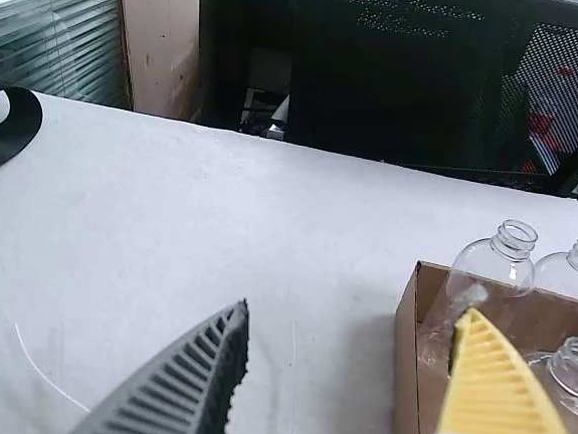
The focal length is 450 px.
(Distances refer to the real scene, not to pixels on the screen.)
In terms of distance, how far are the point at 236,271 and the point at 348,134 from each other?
0.403m

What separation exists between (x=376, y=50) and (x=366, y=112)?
0.313 feet

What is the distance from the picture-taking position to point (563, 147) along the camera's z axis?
2.311 feet

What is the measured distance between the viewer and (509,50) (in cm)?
60.9

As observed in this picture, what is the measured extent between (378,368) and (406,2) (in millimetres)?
472

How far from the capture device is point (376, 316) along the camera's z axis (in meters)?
0.379

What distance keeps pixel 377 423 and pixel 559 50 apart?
551 mm

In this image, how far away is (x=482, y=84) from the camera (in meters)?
0.647

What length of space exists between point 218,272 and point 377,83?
41.2 centimetres

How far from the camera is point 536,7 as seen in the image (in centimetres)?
56.6

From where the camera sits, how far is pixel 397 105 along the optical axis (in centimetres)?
68.6

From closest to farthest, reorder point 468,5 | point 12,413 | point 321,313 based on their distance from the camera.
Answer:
1. point 12,413
2. point 321,313
3. point 468,5

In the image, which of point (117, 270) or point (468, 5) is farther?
point (468, 5)

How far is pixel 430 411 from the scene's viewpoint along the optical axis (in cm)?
32.1

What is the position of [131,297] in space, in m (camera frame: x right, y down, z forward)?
(-0.127, 0.065, 0.364)

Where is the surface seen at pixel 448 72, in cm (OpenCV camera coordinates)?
(22.4, -20.2, 64.1)

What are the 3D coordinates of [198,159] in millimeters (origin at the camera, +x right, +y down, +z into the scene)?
(-108, -69, 538)

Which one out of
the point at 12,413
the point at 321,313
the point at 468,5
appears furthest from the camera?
the point at 468,5

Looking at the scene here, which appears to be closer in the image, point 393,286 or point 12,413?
point 12,413

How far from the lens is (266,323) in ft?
1.181

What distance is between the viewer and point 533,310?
0.327m

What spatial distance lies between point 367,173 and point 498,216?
0.503 feet

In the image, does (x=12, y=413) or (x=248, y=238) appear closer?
(x=12, y=413)
